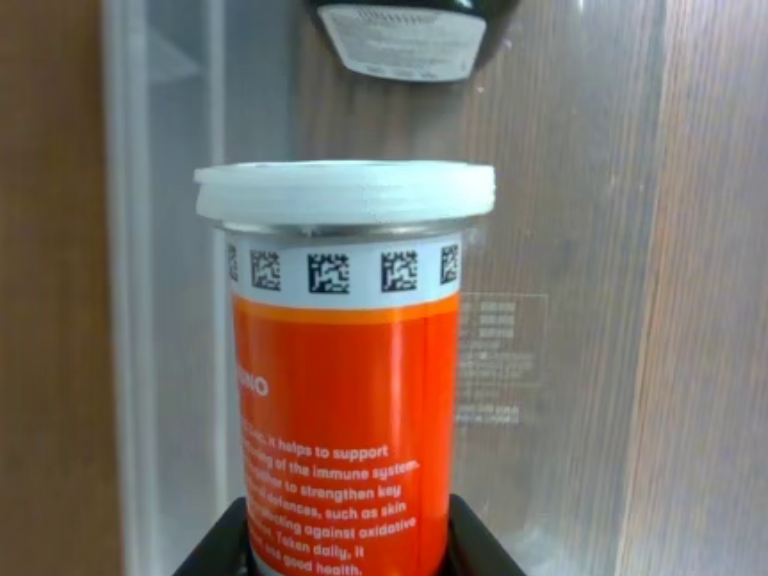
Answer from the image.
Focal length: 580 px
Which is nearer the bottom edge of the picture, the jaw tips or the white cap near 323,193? The jaw tips are closer to the bottom edge than the white cap near 323,193.
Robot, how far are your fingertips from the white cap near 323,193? Looks like 58 millimeters.
